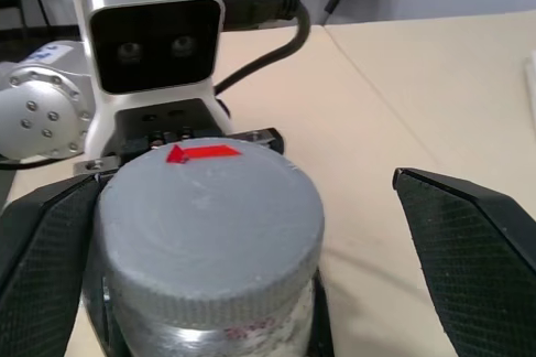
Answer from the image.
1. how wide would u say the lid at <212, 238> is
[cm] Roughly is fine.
Approximately 4 centimetres
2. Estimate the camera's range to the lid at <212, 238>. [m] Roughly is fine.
Approximately 0.08 metres
